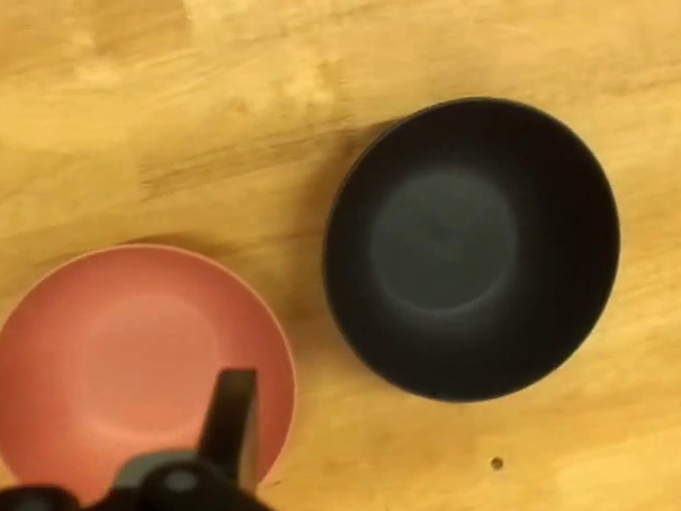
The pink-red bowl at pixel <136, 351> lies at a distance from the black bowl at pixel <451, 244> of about 208 mm.
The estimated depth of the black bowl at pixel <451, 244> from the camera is 520 mm.
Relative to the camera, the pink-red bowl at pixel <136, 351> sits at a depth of 510 mm.
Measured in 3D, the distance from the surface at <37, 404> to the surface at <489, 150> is 313 mm.
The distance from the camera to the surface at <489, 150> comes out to 498 mm.
